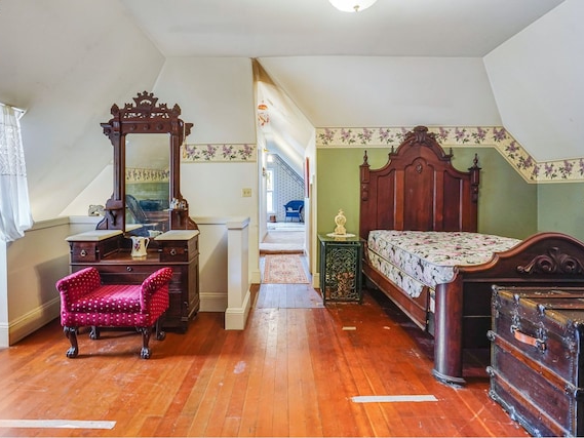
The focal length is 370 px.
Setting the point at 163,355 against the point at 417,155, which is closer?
the point at 163,355

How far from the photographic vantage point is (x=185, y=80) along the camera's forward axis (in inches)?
155

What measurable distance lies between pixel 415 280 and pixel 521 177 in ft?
8.65

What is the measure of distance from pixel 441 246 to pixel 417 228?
1.30 meters

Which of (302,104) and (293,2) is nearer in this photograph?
(293,2)

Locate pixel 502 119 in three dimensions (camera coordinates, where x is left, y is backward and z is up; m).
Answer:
(-2.39, -4.29, 1.13)

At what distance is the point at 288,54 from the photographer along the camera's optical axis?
3.67m

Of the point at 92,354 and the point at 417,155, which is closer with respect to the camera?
the point at 92,354

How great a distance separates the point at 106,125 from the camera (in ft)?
10.3

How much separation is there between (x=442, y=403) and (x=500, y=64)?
3.18m

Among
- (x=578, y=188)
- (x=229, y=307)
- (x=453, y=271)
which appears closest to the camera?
(x=453, y=271)

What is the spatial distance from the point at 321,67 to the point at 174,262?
243 centimetres

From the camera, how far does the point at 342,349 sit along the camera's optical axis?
275 cm

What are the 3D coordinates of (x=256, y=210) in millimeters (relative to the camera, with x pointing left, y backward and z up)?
(452, -4621, 102)

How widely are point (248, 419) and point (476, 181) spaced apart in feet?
12.3

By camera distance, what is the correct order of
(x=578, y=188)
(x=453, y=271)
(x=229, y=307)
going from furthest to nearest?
(x=578, y=188), (x=229, y=307), (x=453, y=271)

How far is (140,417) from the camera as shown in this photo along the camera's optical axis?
72.8 inches

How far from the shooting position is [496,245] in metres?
3.19

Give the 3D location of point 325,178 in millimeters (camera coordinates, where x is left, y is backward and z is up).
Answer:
(-400, -4420, 476)

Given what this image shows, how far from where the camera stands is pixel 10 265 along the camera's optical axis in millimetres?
2748

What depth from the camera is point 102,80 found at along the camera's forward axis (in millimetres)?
3319

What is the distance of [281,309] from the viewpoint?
3692mm

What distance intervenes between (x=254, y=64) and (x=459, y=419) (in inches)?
136
